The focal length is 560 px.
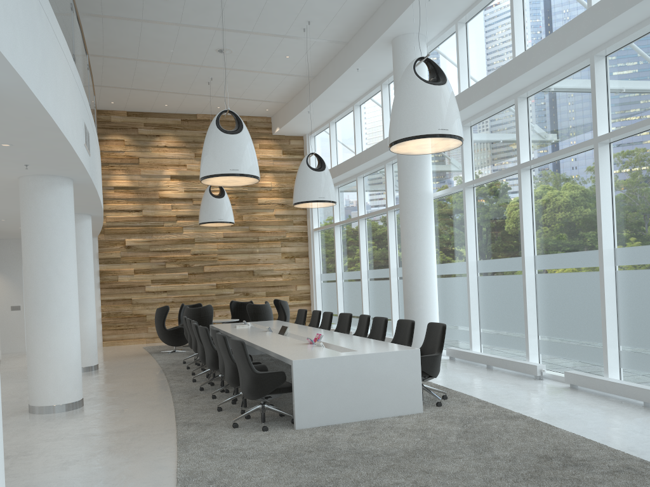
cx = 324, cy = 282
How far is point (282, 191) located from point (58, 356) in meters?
11.0

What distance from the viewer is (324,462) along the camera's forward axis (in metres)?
4.77

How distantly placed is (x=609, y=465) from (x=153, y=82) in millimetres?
13261

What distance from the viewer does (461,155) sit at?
10.1 meters

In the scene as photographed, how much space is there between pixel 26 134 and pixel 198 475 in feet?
11.9

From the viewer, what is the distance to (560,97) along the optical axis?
7.87m

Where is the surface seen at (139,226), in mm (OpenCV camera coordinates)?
(-5328, -1626, 16210)

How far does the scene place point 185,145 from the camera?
16.6m

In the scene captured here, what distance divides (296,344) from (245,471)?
2.93 metres

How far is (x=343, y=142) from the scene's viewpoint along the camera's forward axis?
51.3ft

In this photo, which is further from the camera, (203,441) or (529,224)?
(529,224)

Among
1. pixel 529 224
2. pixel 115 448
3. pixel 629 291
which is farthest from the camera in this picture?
pixel 529 224

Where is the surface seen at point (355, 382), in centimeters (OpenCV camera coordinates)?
(33, 109, 611)

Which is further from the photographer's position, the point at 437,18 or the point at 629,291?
the point at 437,18

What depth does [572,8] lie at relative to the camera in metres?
7.57

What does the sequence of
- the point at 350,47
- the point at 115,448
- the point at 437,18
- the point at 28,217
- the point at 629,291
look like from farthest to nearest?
the point at 350,47 → the point at 437,18 → the point at 28,217 → the point at 629,291 → the point at 115,448

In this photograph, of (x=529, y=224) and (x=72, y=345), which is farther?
(x=529, y=224)

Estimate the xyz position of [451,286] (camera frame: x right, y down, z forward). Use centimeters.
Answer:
(246, 9, 1094)

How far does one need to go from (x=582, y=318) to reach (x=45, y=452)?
6695mm

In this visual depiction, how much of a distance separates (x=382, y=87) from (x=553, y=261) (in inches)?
266

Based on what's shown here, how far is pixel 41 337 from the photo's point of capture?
7279mm

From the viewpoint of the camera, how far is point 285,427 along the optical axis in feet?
19.7

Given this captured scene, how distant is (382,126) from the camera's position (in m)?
13.5
